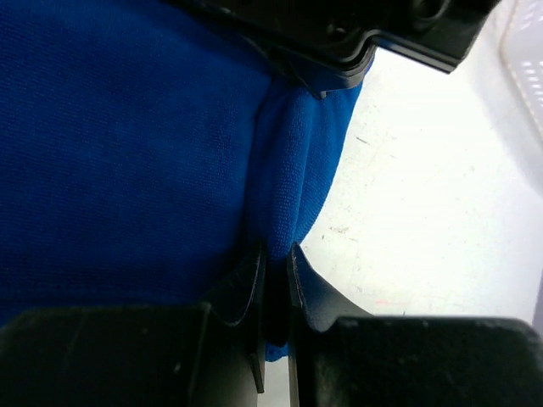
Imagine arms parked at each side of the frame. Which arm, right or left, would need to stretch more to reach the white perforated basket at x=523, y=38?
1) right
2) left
2
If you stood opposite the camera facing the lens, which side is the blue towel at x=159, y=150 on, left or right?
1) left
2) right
2
